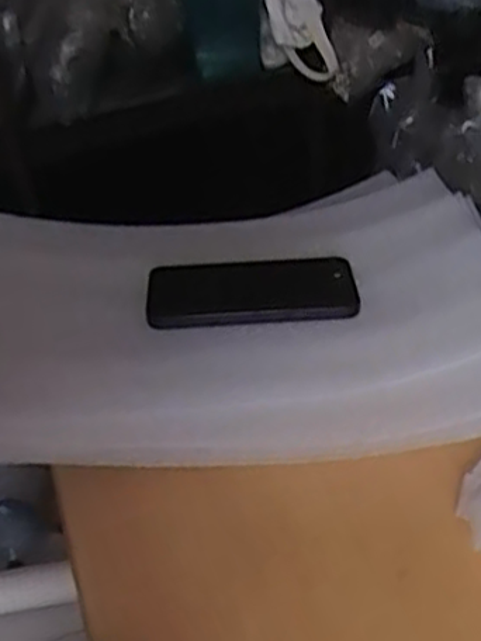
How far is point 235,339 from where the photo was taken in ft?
2.005

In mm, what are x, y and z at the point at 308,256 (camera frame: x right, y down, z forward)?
(54, -50, 686)

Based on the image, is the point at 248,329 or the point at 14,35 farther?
the point at 14,35

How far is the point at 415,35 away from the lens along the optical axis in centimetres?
141.6

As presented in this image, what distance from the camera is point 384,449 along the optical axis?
525mm

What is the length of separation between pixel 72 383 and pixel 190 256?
0.547 ft

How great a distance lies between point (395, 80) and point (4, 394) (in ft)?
3.433

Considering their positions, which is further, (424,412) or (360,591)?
(424,412)

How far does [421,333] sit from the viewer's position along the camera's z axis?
0.584 metres

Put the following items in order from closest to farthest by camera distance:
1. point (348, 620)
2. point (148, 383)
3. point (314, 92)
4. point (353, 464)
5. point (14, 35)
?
1. point (348, 620)
2. point (353, 464)
3. point (148, 383)
4. point (14, 35)
5. point (314, 92)

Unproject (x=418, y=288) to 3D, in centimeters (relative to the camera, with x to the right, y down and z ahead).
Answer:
(12.9, -2.3, 62.5)

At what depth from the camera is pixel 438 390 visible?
54.4 centimetres

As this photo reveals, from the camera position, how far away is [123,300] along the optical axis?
2.100ft

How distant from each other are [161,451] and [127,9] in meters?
0.949

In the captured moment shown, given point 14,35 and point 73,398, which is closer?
point 73,398

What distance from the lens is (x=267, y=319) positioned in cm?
62.4

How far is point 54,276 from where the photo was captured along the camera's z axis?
0.664 m

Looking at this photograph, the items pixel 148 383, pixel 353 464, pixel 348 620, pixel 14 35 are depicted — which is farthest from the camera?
pixel 14 35

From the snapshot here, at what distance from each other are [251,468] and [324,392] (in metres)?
0.073

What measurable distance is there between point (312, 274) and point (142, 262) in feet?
0.443

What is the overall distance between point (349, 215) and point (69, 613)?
2.964 feet

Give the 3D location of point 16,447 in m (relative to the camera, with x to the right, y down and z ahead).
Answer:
(-0.137, 0.078, 0.527)

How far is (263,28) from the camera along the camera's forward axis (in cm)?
136.0
